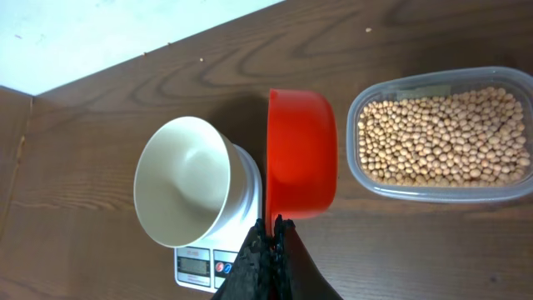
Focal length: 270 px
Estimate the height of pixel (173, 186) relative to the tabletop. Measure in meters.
0.050 meters
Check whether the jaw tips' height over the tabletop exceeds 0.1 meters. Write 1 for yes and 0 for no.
1
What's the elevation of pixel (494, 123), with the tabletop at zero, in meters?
0.048 meters
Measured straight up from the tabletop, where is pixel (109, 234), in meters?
0.000 meters
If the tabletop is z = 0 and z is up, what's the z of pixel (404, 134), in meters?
0.056 meters
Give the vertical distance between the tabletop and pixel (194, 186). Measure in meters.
0.038 meters
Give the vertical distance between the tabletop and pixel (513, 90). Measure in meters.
0.059 meters
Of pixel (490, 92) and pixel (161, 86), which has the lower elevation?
Pixel (161, 86)
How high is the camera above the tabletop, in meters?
0.355 meters
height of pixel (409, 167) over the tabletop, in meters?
0.057 meters
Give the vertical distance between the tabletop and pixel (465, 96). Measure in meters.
0.051 meters
